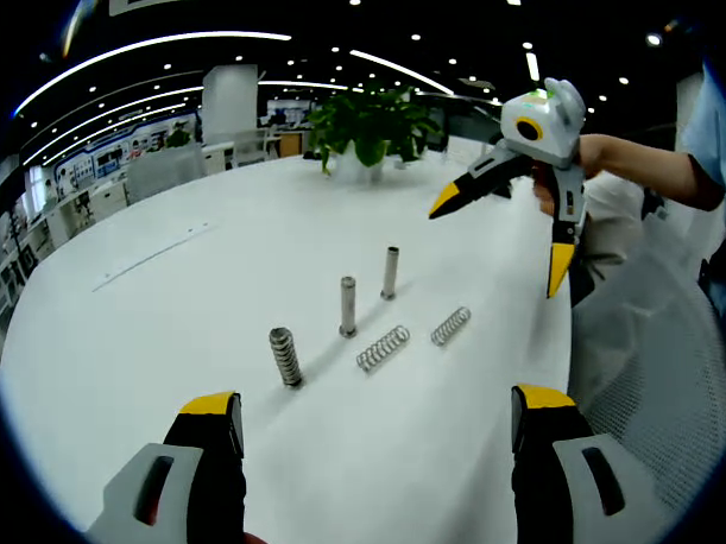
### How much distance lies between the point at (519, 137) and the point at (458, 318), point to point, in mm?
194 millimetres

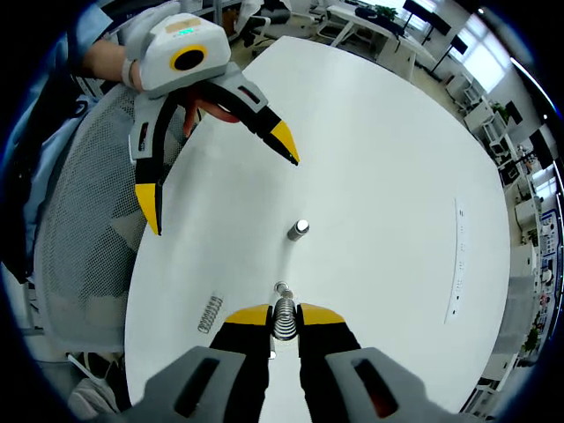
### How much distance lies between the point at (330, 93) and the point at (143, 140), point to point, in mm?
368 millimetres

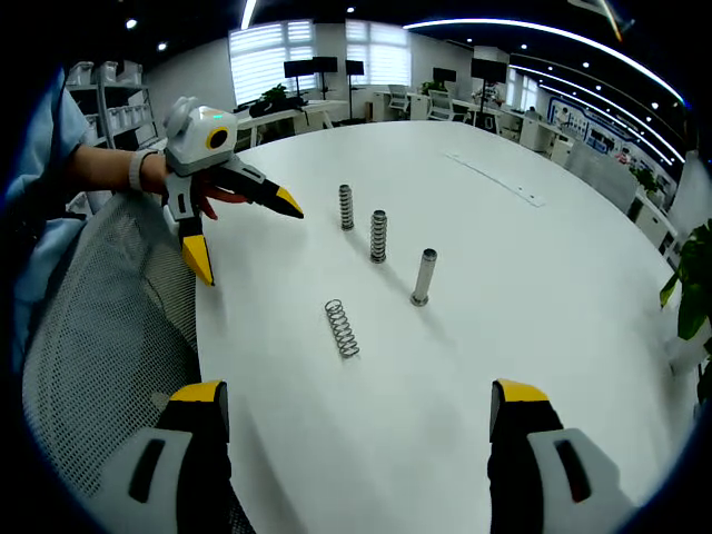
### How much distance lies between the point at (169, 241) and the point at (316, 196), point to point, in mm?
257 millimetres

